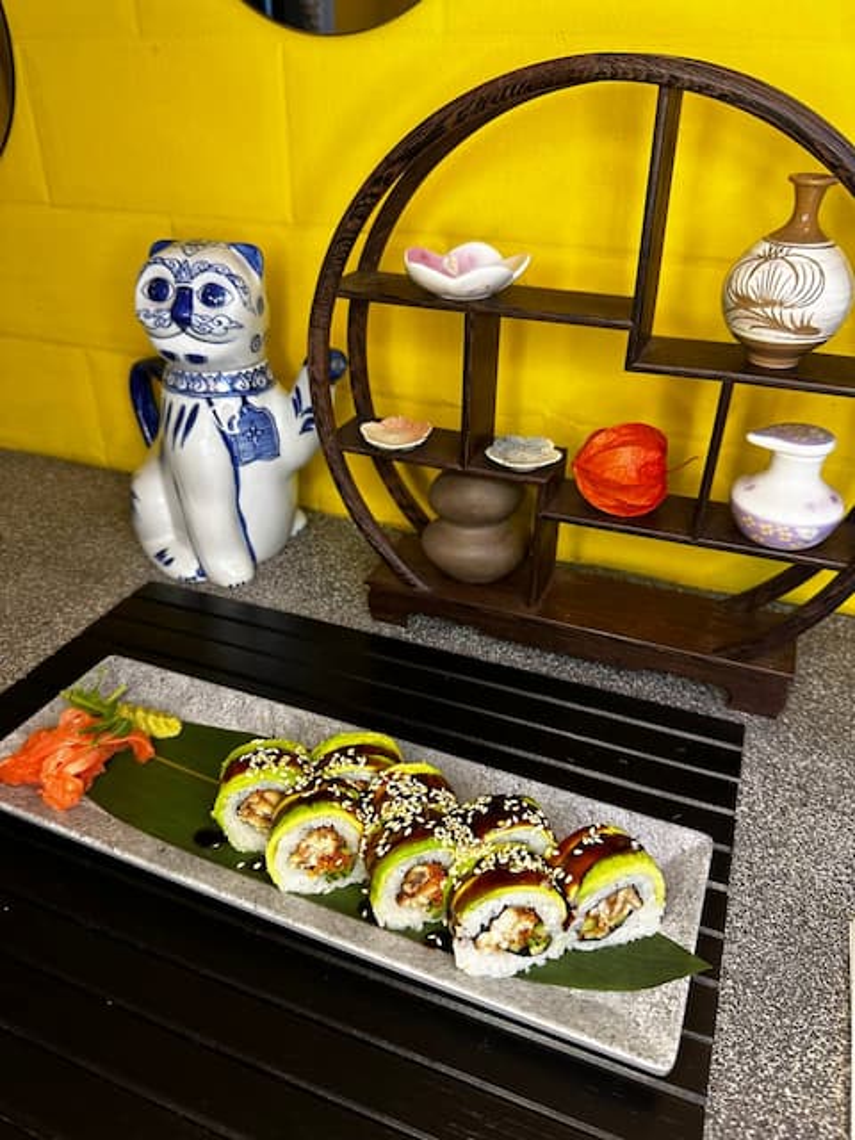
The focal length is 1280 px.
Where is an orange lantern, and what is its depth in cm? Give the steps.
Pixel: (624, 469)
Edge pixels: (579, 492), (667, 446)
Apparent size = sqrt((667 - 579)^2 + (492 - 446)^2) = 99 px
Actual size: about 5.4 cm
Depth = focal length * actual size / apparent size = 1280 * 5.4 / 99 = 69.8 cm
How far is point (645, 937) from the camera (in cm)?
56.3
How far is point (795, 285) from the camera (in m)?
0.614
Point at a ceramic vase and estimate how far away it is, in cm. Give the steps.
Pixel: (788, 490)
Edge pixels: (779, 549), (798, 424)
Apparent size = sqrt((798 - 779)^2 + (549 - 424)^2) = 126 px
Actual size: about 6.5 cm
Depth = focal length * actual size / apparent size = 1280 * 6.5 / 126 = 66.0 cm
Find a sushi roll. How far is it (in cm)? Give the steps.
Pixel: (506, 912)
Edge pixels: (494, 977), (519, 845)
Apparent size = sqrt((519 - 494)^2 + (977 - 845)^2) = 134 px
Actual size: about 5.8 cm
Depth = focal length * actual size / apparent size = 1280 * 5.8 / 134 = 55.4 cm
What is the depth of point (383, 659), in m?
0.757
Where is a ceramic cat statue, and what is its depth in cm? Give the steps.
Pixel: (216, 415)
Edge pixels: (205, 241), (227, 583)
Apparent size = sqrt((227 - 205)^2 + (583 - 241)^2) = 343 px
Actual size: about 21.2 cm
Depth = focal length * actual size / apparent size = 1280 * 21.2 / 343 = 79.1 cm
